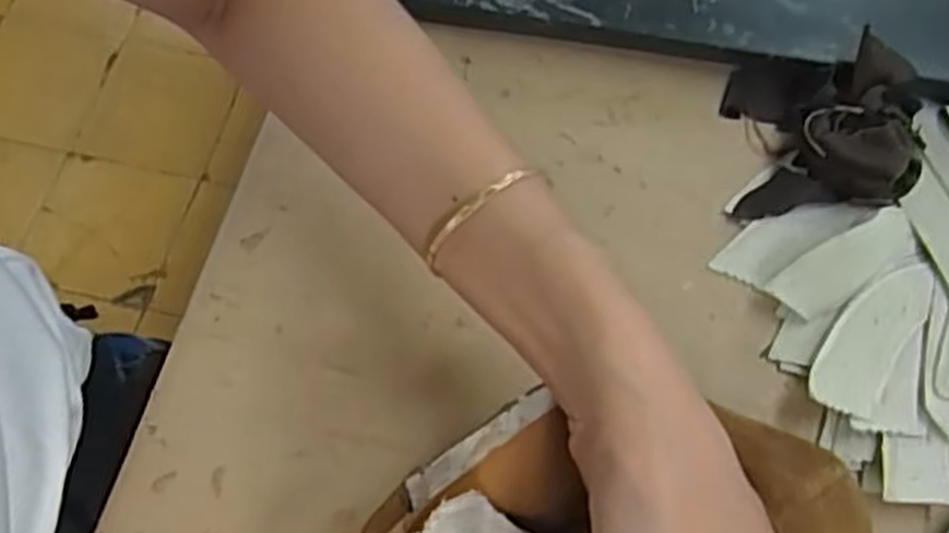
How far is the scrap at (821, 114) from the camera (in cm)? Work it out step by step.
Opposite edges: (720, 106), (922, 105)
Physical size: about 9.2 cm
Size in the image = sqrt((922 - 720)^2 + (106 - 105)^2) = 202 px
Focal length: about 870 px
Distance from the camera = focal length * physical size / size in the image = 870 * 9.2 / 202 = 39.6 cm
